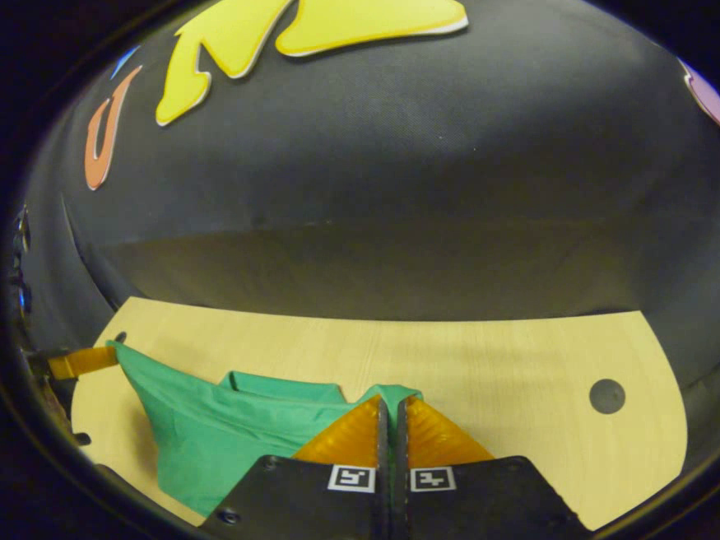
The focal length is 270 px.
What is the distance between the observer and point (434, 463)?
7.1cm

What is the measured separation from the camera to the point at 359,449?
8.4 centimetres

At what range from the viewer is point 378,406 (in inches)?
4.81

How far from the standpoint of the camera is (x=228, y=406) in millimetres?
268

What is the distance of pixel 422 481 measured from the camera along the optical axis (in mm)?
56

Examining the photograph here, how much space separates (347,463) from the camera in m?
0.074

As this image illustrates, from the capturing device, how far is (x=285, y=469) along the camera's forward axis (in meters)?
0.062

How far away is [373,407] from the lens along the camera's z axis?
12.1cm
